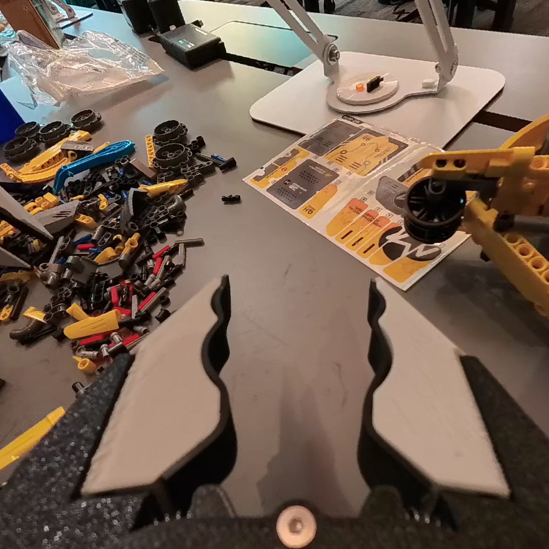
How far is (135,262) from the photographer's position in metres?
0.284

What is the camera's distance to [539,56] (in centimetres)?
34.4

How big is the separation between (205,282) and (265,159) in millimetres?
152

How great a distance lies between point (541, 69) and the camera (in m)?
0.328

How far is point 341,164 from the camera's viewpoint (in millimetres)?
302

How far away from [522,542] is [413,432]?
24 millimetres

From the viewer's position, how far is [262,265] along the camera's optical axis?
250 mm

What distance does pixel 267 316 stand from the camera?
0.219 meters

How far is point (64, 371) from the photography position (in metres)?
0.230

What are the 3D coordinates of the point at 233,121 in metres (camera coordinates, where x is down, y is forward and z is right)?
(-0.169, 0.407, -0.043)

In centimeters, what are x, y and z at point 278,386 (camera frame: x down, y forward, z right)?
(6.3, 18.5, 0.3)

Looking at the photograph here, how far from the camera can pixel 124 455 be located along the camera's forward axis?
0.214 feet

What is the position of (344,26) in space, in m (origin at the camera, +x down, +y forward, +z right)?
(-0.349, 0.518, 0.104)

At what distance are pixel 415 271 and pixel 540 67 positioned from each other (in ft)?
0.939

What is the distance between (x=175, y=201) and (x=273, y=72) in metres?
0.259

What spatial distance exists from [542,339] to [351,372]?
102 mm

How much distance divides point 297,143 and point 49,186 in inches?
10.41

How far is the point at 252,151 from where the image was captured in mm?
356
